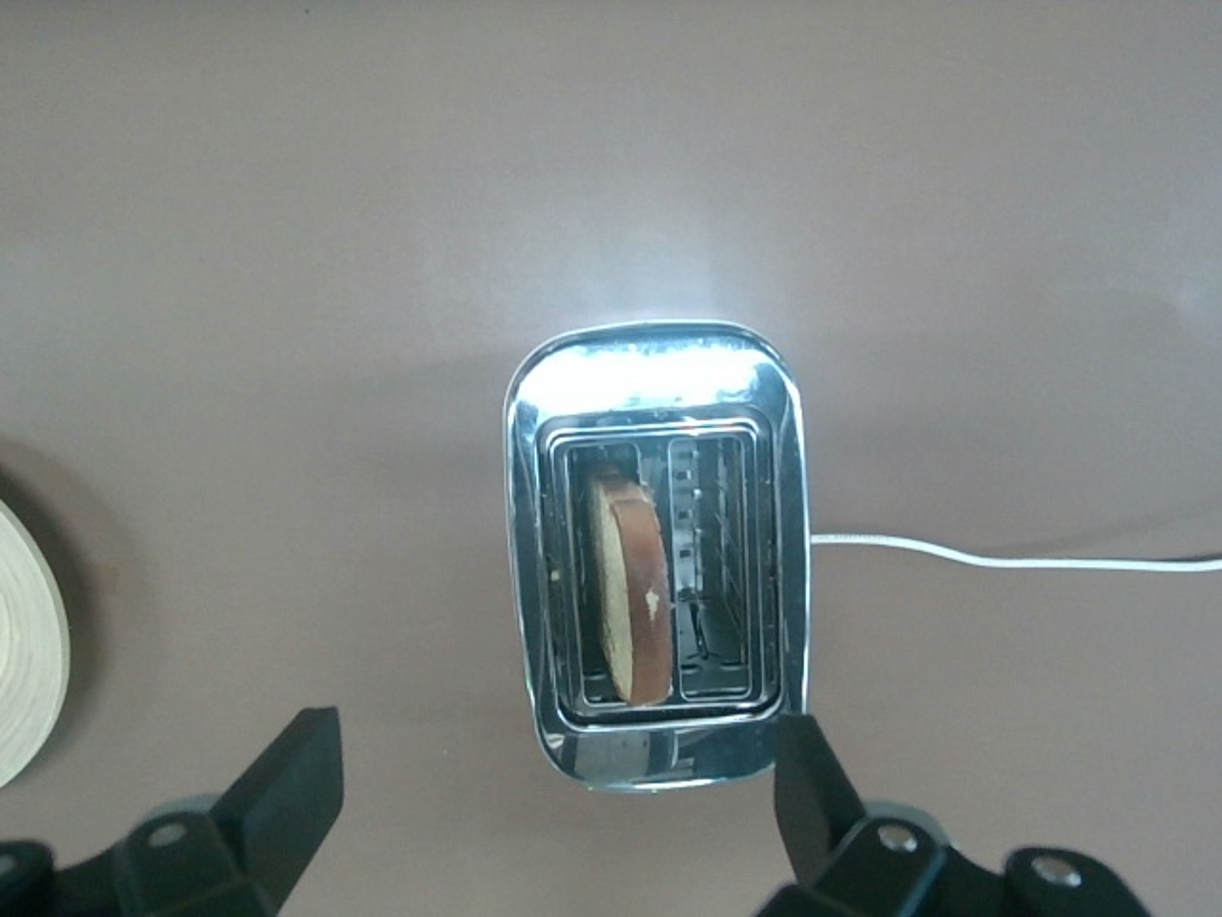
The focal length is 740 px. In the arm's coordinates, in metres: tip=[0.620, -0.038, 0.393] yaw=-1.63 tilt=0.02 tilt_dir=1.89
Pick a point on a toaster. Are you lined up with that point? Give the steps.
Toaster: pixel (741, 747)
Where the gripper would land: (598, 529)
Gap right in the picture ~ 0.073 m
Gap up in the picture ~ -0.123 m
Picture right, in the arm's axes = (cos(yaw), sin(yaw)) = (cos(-1.63), sin(-1.63)) = (-0.059, -0.998)
Picture up, in the arm's axes = (-sin(yaw), cos(yaw)) = (0.998, -0.059)
Move = gap right * picture right + gap up * picture up = 0.073 * (-0.059, -0.998) + (-0.123) * (0.998, -0.059) = (-0.127, -0.066) m
New position = tip + move = (0.620, -0.038) + (-0.127, -0.066) = (0.493, -0.104) m
Length of the move = sqrt((-0.127)**2 + (-0.066)**2) = 0.143 m
Lined up (within 0.02 m)? 0.143 >= 0.02, so no
